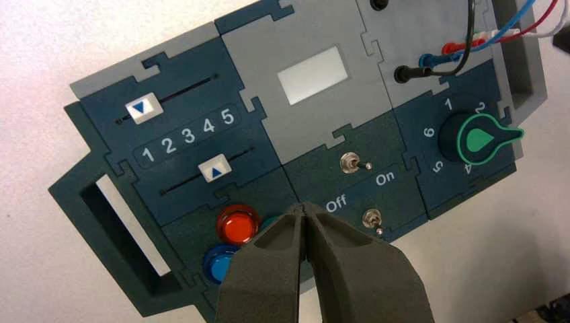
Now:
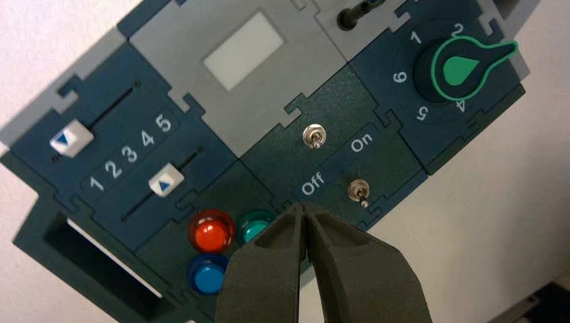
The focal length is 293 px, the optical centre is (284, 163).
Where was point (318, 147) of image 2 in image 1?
[350, 172]
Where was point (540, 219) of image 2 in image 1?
[493, 278]
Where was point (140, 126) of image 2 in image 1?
[205, 114]
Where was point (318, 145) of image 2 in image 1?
[350, 171]
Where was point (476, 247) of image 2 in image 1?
[438, 292]
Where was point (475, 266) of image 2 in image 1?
[433, 309]
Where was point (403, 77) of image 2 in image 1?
[431, 132]
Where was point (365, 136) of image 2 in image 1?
[389, 174]
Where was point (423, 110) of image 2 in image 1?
[439, 164]
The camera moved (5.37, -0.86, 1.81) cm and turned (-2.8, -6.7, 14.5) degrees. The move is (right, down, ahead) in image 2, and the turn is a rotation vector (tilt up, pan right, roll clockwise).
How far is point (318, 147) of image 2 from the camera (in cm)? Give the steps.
In image 1: (350, 172)
Lens distortion: small
With the camera's turn undone = (350, 172) rotated by (2.8, 6.7, -14.5) degrees = (385, 136)
Disparity in x = 385 - 318 = 67 px
Pixels from centre = 385 - 284 = 101 px
Depth = (focal length * move right - pixels from centre * move ahead) / disparity = (293 * 5.37 - 101 * 1.81) / 67 = (1573.41 - 182.81) / 67 = 1390.6 / 67 = 20.8 cm
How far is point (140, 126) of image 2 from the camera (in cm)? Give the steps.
In image 1: (205, 114)
Lens distortion: small
With the camera's turn undone = (205, 114) rotated by (2.8, 6.7, -14.5) degrees = (229, 118)
Disparity in x = 229 - 140 = 89 px
Pixels from centre = 229 - 284 = -55 px
Depth = (focal length * move right - pixels from centre * move ahead) / disparity = (293 * 5.37 - (-55) * 1.81) / 89 = (1573.41 - (-99.55)) / 89 = 1672.96 / 89 = 18.8 cm
